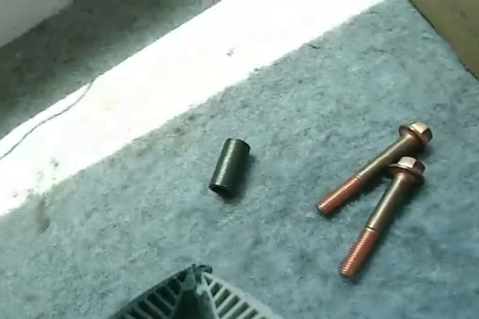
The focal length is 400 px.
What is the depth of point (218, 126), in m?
0.285
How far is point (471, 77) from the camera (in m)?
0.242
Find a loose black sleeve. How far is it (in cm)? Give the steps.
Position in the image: (229, 167)
Opposite edges: (220, 194), (240, 139)
Size in pixels = √((240 - 220)² + (194 - 139)²) = 59 px
Actual size ≈ 3.8 cm
Depth = focal length · actual size / size in pixels = 400 · 3.8 / 59 = 25.8 cm
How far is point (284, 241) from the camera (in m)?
0.238
